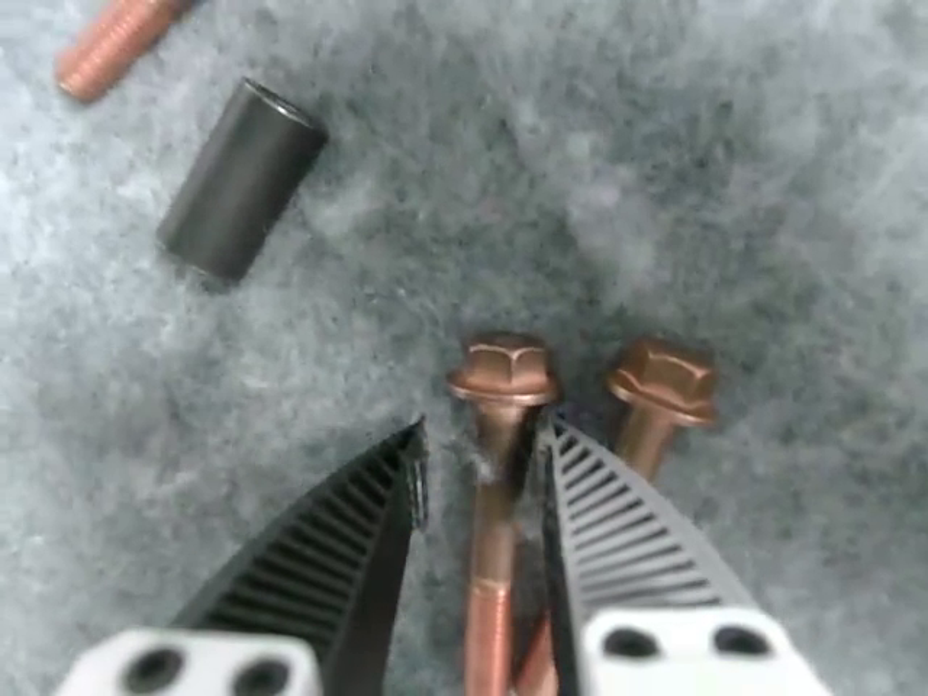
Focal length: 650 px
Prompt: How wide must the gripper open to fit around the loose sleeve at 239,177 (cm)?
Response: Around 1.8cm

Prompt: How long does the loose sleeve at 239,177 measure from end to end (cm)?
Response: Around 3.4cm

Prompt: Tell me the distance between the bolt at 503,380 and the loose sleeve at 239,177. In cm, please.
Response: Around 5.9cm

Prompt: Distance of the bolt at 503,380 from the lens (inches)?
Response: Around 4.4in

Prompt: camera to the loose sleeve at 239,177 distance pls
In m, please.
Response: Around 0.117m

